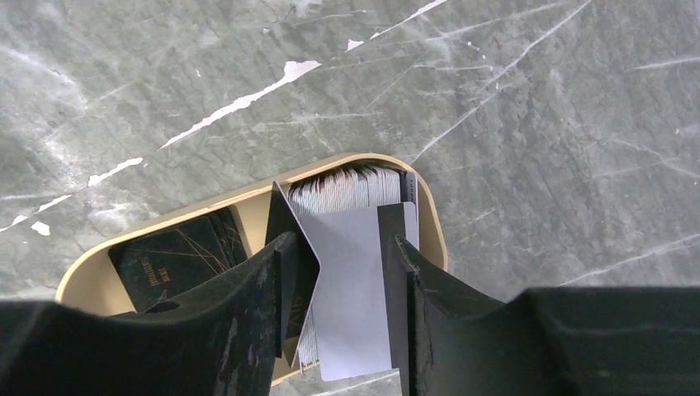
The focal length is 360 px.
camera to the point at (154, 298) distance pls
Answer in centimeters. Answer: 19.1
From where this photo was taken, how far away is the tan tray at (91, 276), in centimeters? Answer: 18.8
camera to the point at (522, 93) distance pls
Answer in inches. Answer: 9.5
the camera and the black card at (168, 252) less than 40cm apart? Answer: yes
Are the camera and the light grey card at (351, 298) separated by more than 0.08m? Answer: yes
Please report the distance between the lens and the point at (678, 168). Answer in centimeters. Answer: 28.3
